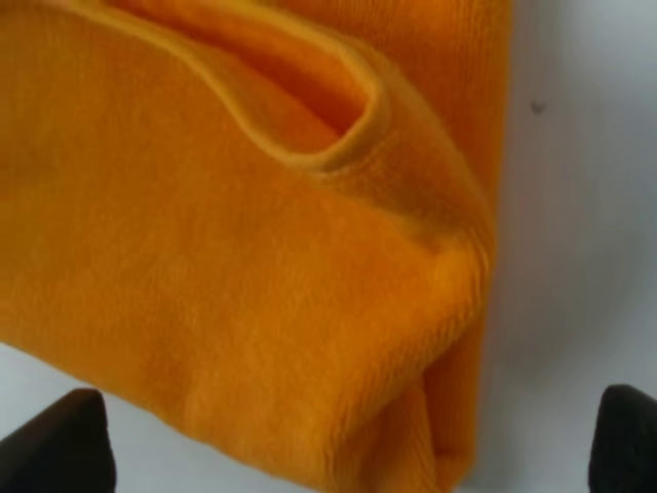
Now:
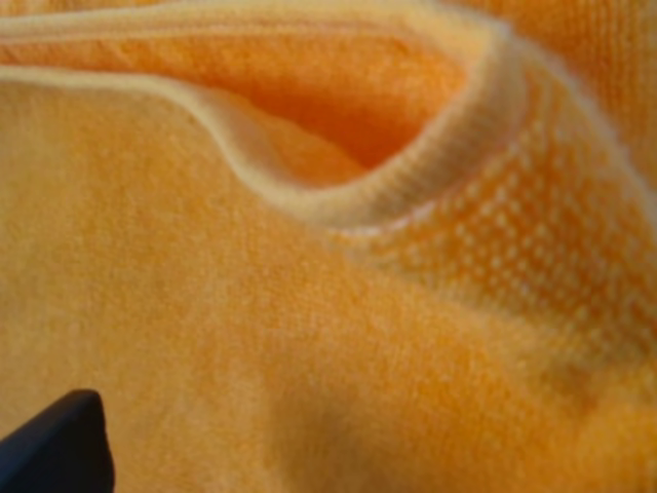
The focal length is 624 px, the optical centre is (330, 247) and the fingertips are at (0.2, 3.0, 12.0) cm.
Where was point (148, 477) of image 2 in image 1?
[133, 308]
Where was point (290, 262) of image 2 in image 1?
[261, 162]
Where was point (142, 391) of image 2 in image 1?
[134, 246]
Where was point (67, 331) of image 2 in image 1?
[74, 197]
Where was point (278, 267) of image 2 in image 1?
[252, 165]
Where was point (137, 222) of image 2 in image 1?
[140, 121]
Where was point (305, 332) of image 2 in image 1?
[271, 209]
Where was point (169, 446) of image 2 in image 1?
[153, 286]
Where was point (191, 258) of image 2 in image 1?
[182, 153]
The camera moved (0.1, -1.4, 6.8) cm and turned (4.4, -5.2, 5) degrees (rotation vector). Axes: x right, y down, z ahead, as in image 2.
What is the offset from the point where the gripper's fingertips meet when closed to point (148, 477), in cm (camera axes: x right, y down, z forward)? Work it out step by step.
Same point in image 1: (133, 308)
Lens distortion: small
Without the rotation = (133, 308) rotated by (-4.4, 5.2, -5) degrees = (200, 369)
Shift in y = 369 - 477 = -108 px
Pixels from centre = 369 - 247 = 122 px
Depth = (focal length * move down - pixels from centre * move ahead) / shift = (624 * (-1.4) - 122 * 6.8) / (-108) = (-873.6 - 829.6) / (-108) = -1703.2 / (-108) = 15.8 cm
Right of the camera = (x - centre x) * depth / focal length = (148 - 330) * 15.8 / 624 = -4.6 cm
Down from the camera = (y - centre y) * depth / focal length = (477 - 247) * 15.8 / 624 = 5.8 cm
From the fingertips = (right, down, depth) - fingertips = (-4.6, 5.8, 15.8) - (0.2, 3.0, 12.0) = (-4.8, 2.8, 3.8) cm
If I closed now, would that point be between the fingertips? no
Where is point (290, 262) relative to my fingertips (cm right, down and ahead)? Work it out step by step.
Same point in image 1: (261, 162)
Lens distortion: small
Without the rotation = (261, 162) rotated by (-4.4, 5.2, -5) degrees = (313, 215)
Shift in y = 215 - 262 = -47 px
Pixels from centre = 215 - 247 = -32 px
Depth = (focal length * move down - pixels from centre * move ahead) / shift = (624 * (-1.4) - (-32) * 6.8) / (-47) = (-873.6 - (-217.6)) / (-47) = -656 / (-47) = 14.0 cm
Right of the camera = (x - centre x) * depth / focal length = (290 - 330) * 14.0 / 624 = -0.9 cm
Down from the camera = (y - centre y) * depth / focal length = (262 - 247) * 14.0 / 624 = 0.3 cm
From the fingertips = (right, down, depth) - fingertips = (-0.9, 0.3, 14.0) - (0.2, 3.0, 12.0) = (-1.1, -2.7, 2.0) cm
If I closed now, would that point be between the fingertips? no
